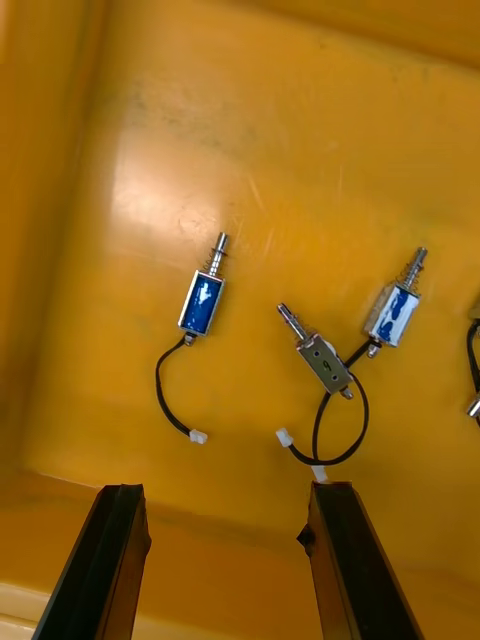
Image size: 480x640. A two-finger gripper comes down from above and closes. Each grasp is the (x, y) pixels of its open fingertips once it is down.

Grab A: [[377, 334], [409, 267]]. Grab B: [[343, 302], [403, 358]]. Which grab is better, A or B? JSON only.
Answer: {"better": "B", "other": "too_narrow"}

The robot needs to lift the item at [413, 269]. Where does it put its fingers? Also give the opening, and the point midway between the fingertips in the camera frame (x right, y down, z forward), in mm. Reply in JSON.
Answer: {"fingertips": [[362, 283], [423, 318]], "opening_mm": 38, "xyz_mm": [84, -5, 203]}

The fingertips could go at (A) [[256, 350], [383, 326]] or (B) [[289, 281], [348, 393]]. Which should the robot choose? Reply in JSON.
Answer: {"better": "B", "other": "blocked"}

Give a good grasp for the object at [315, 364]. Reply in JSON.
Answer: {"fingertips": [[280, 364], [339, 321]]}

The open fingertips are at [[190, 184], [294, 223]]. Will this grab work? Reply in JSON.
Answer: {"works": false, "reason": "misses"}

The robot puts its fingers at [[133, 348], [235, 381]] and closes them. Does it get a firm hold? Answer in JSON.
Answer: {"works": false, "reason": "misses"}

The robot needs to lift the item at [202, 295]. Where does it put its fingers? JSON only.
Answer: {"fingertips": [[172, 276], [242, 302]]}

